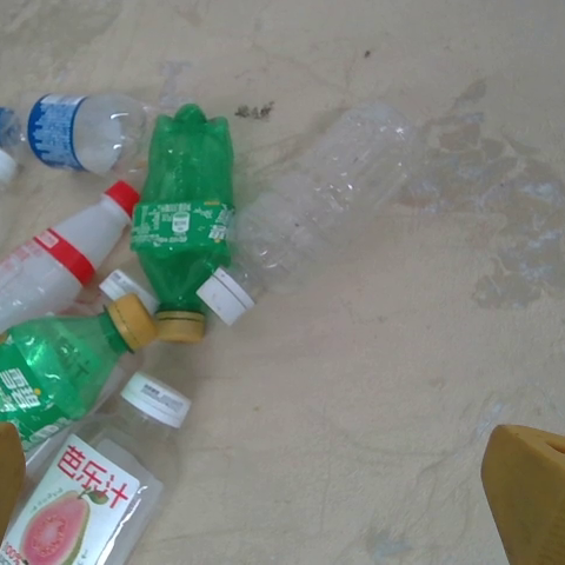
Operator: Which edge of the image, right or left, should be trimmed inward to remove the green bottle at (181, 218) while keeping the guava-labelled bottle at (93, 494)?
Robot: right
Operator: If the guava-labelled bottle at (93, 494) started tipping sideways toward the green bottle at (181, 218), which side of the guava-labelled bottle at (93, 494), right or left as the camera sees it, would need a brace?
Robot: right
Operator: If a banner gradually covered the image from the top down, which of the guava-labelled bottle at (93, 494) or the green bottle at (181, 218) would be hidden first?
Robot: the green bottle
